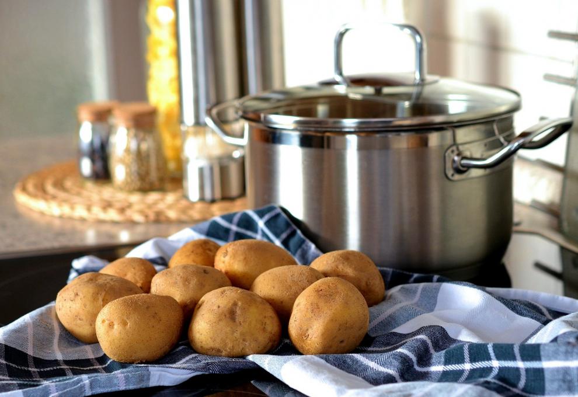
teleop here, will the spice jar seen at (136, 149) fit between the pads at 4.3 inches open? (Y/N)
Y.
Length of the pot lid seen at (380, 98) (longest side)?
10.1 inches.
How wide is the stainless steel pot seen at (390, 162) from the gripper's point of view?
10.5 inches.
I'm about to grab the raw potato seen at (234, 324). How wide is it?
2.6 inches.
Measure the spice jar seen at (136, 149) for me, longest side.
4.2 inches.
